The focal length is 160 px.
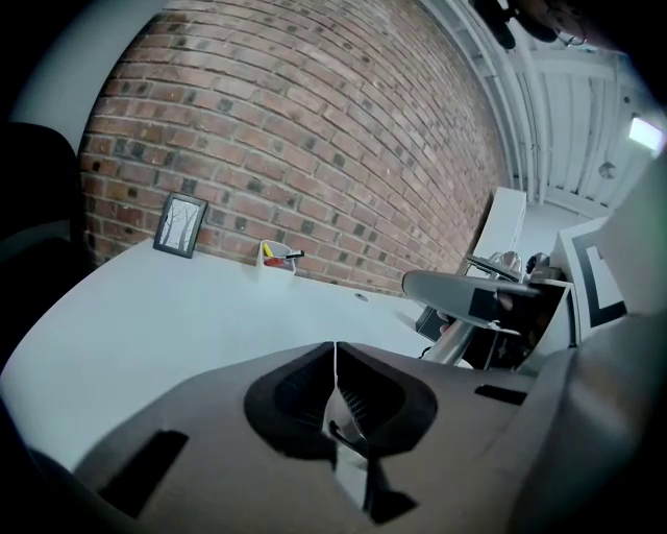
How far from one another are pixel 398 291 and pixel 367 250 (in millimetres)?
380

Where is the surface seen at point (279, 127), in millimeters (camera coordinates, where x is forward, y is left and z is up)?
(328, 143, 370)

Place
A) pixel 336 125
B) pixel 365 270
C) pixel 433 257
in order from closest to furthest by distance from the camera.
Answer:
1. pixel 336 125
2. pixel 365 270
3. pixel 433 257

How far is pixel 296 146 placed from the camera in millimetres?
368

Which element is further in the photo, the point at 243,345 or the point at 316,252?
the point at 316,252

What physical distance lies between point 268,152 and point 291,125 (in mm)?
100

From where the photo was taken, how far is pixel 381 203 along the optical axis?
1.844 feet

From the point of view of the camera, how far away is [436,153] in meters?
0.569

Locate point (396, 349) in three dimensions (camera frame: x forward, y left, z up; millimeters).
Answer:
(362, -162, -216)

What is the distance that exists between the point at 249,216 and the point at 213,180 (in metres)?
0.137

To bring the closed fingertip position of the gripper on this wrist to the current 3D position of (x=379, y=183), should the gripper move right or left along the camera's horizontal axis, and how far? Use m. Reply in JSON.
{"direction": "right", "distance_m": 0.160}

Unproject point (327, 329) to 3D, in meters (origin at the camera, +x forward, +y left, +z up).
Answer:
(0.340, 0.013, -0.142)

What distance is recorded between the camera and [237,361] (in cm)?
17.9

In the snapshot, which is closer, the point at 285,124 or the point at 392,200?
the point at 285,124

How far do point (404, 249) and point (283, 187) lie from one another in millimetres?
601

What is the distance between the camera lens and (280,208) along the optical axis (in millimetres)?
426

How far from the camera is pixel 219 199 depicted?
0.345 m

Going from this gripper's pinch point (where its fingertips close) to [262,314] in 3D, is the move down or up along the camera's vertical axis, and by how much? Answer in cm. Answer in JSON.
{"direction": "down", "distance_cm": 4.3}

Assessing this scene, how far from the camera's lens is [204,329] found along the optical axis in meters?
0.195

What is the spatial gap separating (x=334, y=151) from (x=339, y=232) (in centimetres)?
25.9

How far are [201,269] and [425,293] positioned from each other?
17.25 inches

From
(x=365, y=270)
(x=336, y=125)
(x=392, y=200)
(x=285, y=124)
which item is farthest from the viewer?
(x=365, y=270)

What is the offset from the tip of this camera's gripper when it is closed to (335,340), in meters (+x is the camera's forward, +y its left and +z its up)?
(0.203, 0.005, -0.103)

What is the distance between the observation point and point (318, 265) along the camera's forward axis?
559 mm

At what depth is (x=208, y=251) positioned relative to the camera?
1.257 ft

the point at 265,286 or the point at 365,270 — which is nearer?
the point at 265,286

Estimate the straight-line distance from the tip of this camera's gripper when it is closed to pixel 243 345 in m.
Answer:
0.189
